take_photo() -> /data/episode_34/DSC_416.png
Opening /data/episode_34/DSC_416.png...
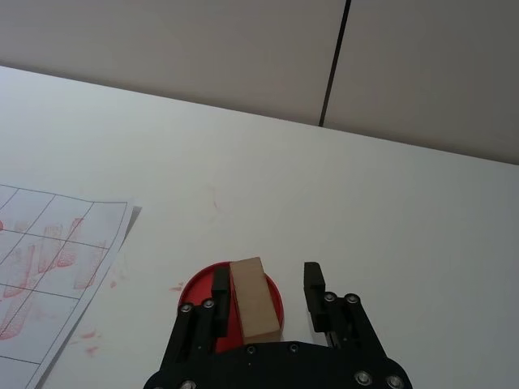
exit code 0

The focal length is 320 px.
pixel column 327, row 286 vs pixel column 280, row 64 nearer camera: pixel column 327, row 286
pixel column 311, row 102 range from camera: 36cm
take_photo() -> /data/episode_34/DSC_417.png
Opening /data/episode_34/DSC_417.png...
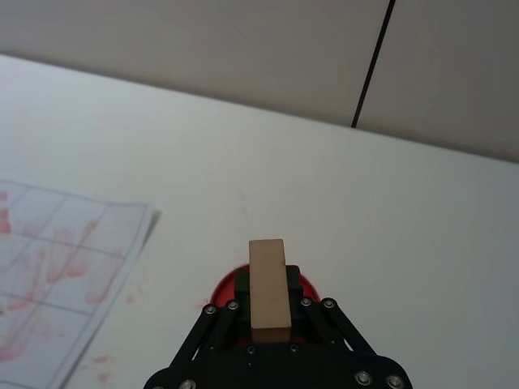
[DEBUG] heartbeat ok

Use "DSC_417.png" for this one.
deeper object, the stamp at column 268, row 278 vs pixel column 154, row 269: pixel column 154, row 269
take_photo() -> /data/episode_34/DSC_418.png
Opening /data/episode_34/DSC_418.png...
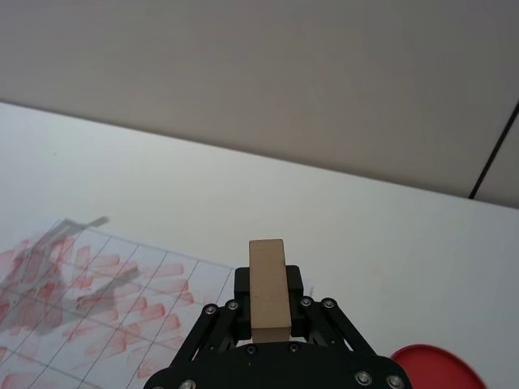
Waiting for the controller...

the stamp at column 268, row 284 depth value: 15cm
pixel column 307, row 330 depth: 14cm
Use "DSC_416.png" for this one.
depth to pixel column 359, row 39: 31cm
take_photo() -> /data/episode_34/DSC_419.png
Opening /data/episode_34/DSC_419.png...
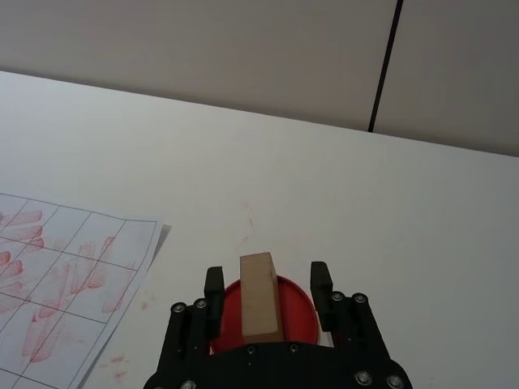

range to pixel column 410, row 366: 19cm
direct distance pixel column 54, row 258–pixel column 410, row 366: 27cm
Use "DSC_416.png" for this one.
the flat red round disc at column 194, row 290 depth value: 21cm
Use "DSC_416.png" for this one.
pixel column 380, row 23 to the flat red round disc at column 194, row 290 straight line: 29cm
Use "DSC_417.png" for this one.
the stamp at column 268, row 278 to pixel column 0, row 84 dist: 37cm
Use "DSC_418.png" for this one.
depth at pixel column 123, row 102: 47cm
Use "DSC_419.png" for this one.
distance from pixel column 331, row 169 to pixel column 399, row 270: 11cm
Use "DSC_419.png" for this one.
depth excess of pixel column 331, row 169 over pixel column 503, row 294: 8cm
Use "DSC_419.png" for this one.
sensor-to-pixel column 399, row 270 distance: 23cm
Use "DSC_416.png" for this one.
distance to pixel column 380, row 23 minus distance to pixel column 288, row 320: 8cm
